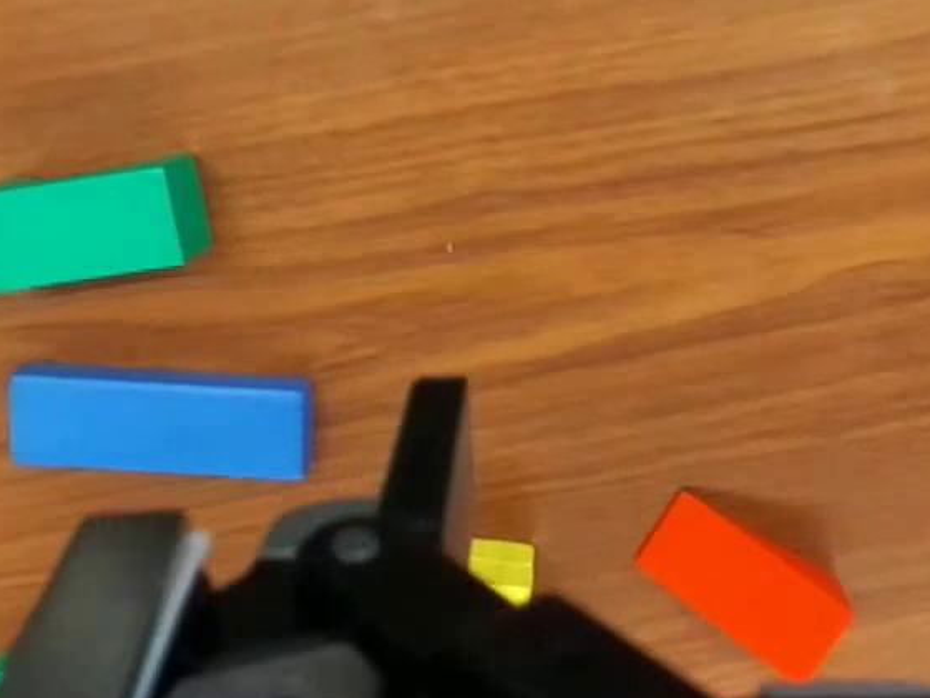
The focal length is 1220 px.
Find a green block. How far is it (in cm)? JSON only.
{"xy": [117, 223], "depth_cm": 34.8}
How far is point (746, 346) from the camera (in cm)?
38.7
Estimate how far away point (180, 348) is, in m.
0.386
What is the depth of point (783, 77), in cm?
36.9
